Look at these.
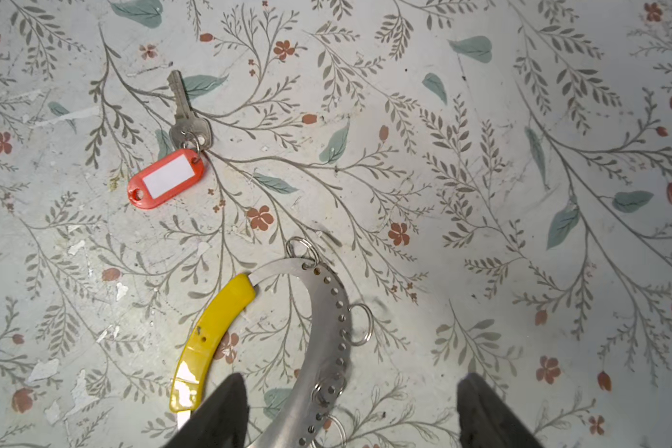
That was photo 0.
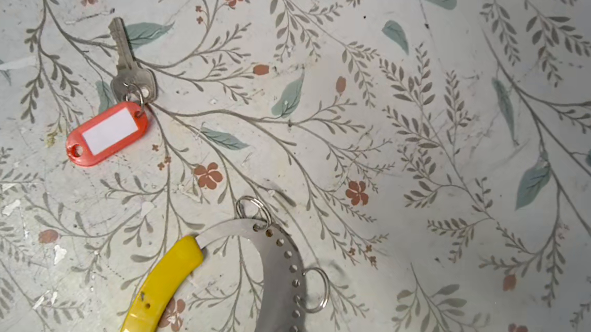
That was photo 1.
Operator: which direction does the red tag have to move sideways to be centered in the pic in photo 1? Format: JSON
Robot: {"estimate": "right"}
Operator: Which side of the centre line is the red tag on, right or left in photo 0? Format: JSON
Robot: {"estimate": "left"}
